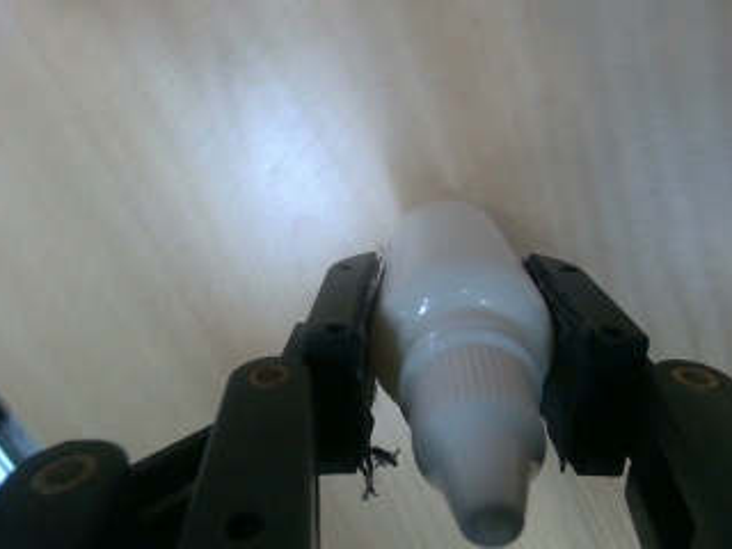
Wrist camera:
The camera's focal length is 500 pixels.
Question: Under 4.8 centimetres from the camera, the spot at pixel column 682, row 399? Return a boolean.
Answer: False

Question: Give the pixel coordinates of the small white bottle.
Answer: column 463, row 378

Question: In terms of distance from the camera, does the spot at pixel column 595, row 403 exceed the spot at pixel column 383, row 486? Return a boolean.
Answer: False

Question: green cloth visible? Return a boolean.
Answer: False

